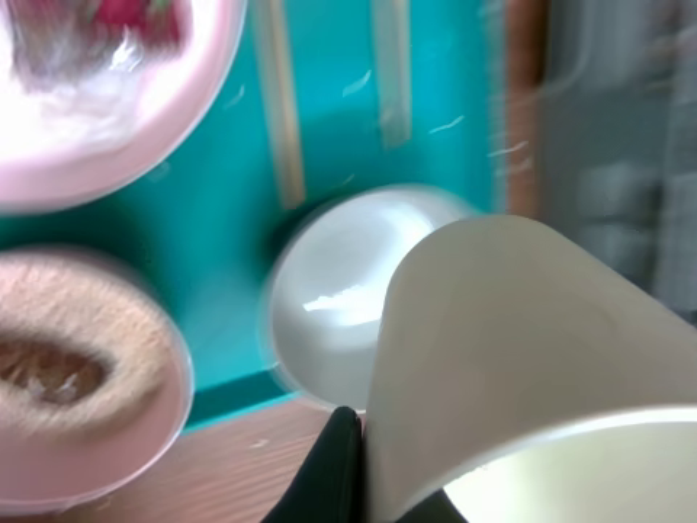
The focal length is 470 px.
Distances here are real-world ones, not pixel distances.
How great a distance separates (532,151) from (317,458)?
247 millimetres

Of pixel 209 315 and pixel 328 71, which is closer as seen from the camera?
pixel 328 71

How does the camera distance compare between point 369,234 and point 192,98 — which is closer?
point 192,98

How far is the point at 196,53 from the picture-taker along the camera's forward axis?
0.651ft

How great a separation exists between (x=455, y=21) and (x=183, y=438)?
27.1 cm

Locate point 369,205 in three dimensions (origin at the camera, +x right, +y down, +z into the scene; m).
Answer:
(0.011, -0.028, 0.238)

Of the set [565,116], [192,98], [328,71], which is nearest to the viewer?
[192,98]

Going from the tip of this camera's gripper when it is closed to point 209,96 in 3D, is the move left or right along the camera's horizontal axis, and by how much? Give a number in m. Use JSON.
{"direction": "left", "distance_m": 0.060}

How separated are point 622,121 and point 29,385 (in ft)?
0.951

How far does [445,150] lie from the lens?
9.93 inches

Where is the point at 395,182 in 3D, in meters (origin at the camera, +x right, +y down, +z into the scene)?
(0.025, -0.042, 0.251)

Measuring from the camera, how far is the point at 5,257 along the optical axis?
0.680 ft

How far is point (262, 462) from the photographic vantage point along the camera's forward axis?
29.9 centimetres

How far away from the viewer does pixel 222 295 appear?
0.249 metres

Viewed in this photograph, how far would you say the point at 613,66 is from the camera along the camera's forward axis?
8.21 inches

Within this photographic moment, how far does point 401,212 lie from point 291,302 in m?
0.075

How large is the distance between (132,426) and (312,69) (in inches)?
7.67

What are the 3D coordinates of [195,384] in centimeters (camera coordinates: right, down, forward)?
(-8.5, 6.8, 26.4)

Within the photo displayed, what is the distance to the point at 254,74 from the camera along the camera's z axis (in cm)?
21.5

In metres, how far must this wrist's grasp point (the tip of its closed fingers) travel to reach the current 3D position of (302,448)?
0.229

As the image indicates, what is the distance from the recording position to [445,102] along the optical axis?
24.3 cm

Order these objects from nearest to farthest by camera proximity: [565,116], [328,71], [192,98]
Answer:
[192,98]
[328,71]
[565,116]

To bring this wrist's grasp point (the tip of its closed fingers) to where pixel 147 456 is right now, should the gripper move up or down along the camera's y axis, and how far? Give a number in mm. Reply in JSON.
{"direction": "down", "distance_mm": 58}

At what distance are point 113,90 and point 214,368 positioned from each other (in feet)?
0.481

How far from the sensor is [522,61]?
249 mm

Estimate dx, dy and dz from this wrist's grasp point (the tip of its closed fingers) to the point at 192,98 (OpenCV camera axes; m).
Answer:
(-0.068, -0.102, 0.104)
